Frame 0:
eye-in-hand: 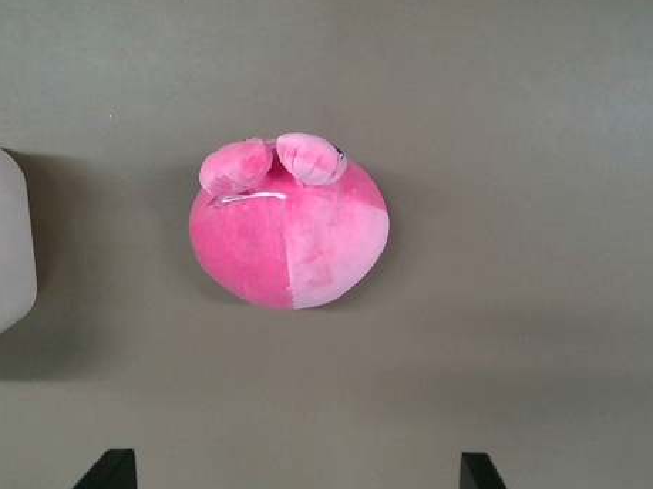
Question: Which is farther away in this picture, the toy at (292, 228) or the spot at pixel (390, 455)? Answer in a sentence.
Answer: Given the toy at (292, 228) and the spot at pixel (390, 455), the farther one from the lens is the spot at pixel (390, 455).

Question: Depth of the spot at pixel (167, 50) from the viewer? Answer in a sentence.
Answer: The z-distance from the camera to the spot at pixel (167, 50) is 57 cm.

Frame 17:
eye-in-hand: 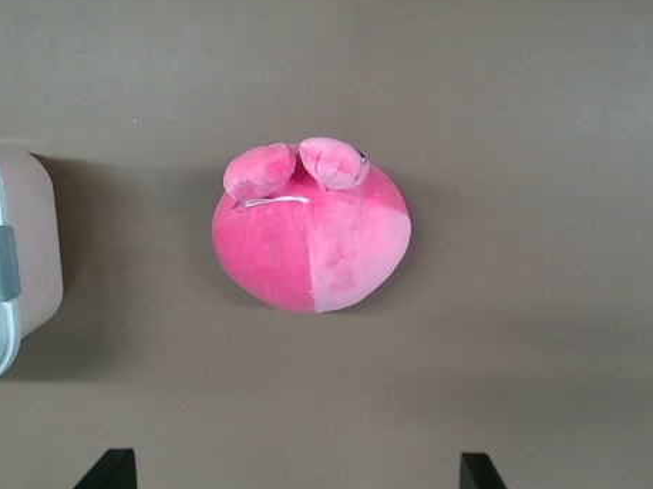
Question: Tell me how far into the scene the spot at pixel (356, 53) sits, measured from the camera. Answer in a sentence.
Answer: The distance between the lens and the spot at pixel (356, 53) is 57 cm.

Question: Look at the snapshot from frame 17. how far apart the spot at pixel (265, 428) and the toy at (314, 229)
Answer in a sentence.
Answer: distance from the spot at pixel (265, 428) to the toy at (314, 229) is roughly 30 cm

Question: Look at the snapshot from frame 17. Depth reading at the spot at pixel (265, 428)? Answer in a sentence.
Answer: The camera is separated from the spot at pixel (265, 428) by 64 cm.

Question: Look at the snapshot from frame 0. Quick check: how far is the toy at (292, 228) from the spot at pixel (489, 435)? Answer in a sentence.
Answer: The real-world distance between the toy at (292, 228) and the spot at pixel (489, 435) is approximately 37 cm.

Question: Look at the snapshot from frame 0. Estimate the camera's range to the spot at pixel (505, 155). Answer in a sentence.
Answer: The distance between the lens and the spot at pixel (505, 155) is 59 cm.

